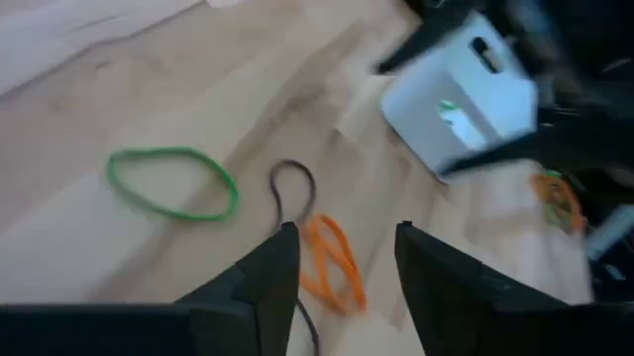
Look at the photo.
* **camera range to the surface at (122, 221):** 16.2 centimeters.
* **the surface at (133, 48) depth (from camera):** 20.1 centimeters.
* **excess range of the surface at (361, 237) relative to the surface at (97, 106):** 7.4 centimeters.
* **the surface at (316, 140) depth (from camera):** 26.2 centimeters.
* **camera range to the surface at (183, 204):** 18.3 centimeters.
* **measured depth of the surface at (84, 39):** 18.6 centimeters.
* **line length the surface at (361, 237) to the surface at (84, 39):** 22.2 centimeters.
